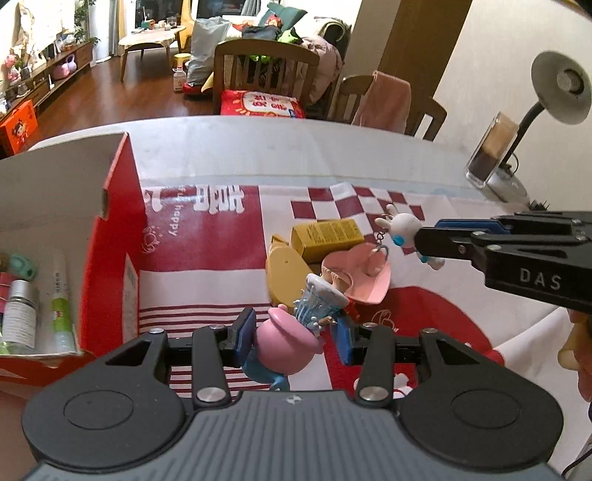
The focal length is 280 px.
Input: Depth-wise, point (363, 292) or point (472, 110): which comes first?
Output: Point (363, 292)
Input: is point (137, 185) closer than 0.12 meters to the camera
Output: No
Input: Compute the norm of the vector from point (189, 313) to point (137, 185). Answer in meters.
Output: 0.141 meters
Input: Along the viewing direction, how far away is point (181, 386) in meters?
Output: 0.191 meters
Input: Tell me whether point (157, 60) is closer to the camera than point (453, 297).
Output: No
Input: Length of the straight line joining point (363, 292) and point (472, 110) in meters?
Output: 0.979 meters
